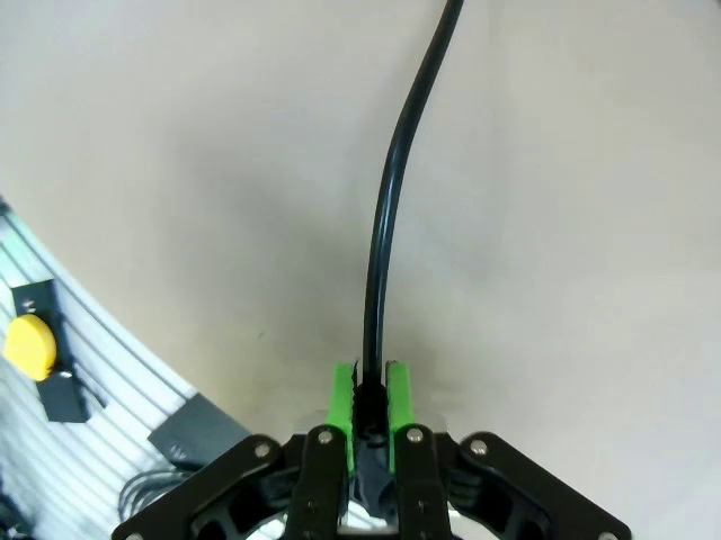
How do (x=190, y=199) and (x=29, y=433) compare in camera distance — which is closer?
(x=190, y=199)

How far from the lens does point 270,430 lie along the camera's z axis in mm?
189

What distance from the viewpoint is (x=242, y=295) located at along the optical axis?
0.177 m

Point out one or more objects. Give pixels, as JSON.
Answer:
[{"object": "long thin black power cable", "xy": [389, 204]}]

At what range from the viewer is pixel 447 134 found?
0.167 m

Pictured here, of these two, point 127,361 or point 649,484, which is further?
point 127,361

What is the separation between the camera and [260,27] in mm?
156

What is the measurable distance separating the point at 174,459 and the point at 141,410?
57 mm

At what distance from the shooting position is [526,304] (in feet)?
0.595

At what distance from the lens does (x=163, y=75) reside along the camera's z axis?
6.24 inches

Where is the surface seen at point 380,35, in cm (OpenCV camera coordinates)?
(0.8, -10.8, 15.8)

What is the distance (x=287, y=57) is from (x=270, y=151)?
4.3 cm

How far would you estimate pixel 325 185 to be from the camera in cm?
17.0

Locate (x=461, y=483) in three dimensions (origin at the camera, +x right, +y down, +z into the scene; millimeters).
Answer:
(27, 54, 97)

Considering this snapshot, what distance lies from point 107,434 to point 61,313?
13.3 cm

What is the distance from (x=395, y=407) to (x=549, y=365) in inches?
4.32

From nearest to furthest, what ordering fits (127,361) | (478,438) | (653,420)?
(478,438)
(653,420)
(127,361)

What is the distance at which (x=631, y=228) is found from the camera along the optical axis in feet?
0.576
